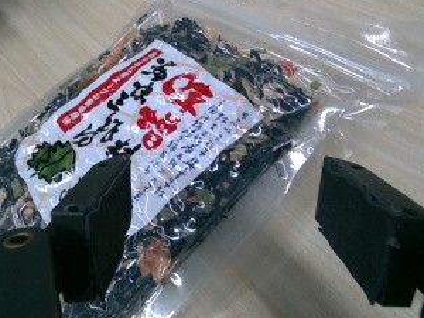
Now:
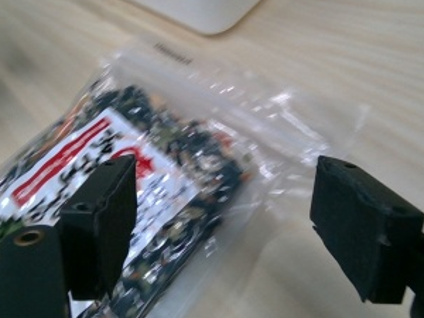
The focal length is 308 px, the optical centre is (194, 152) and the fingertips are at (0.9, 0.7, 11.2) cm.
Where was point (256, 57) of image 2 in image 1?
out of view
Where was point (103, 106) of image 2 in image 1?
[152, 38]
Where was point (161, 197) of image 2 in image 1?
[221, 121]
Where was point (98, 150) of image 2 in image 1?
[150, 77]
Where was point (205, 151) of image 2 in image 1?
[268, 79]
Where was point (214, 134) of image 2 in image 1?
[276, 63]
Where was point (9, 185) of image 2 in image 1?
[52, 113]
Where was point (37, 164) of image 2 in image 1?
[83, 92]
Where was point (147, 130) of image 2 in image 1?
[202, 59]
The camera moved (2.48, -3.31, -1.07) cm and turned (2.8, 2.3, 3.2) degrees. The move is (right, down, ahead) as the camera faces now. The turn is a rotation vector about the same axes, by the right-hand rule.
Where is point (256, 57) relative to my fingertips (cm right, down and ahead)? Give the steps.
In image 1: out of view, so can't triangulate
Estimated depth ≈ 22.1 cm
Right of the camera = (x - centre x) · depth / focal length = (256 - 194) · 22.1 / 308 = 4.4 cm
Down from the camera = (y - centre y) · depth / focal length = (57 - 152) · 22.1 / 308 = -6.8 cm
Offset = (right, down, depth) - fingertips = (4.4, -6.8, 22.1) - (0.9, 0.7, 11.2) = (3.5, -7.5, 10.9) cm
Between the fingers? no
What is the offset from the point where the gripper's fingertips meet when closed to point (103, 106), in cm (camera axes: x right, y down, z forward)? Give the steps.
In image 1: (152, 38)
Lens distortion: small
With the camera's turn undone = (152, 38) rotated by (-2.8, -2.3, -3.2) degrees = (134, 57)
Disparity in y = 57 - 106 = -49 px
Pixels from centre = 57 - 152 = -95 px
Depth = (focal length · move down - pixels from centre · move ahead) / disparity = (308 · (-3.31) - (-95) · (-1.07)) / (-49) = (-1019.48 - 101.65) / (-49) = -1121.13 / (-49) = 22.9 cm
Right of the camera = (x - centre x) · depth / focal length = (103 - 194) · 22.9 / 308 = -6.8 cm
Down from the camera = (y - centre y) · depth / focal length = (106 - 152) · 22.9 / 308 = -3.4 cm
Offset = (right, down, depth) - fingertips = (-6.8, -3.4, 22.9) - (0.9, 0.7, 11.2) = (-7.7, -4.1, 11.7) cm
Between the fingers? no
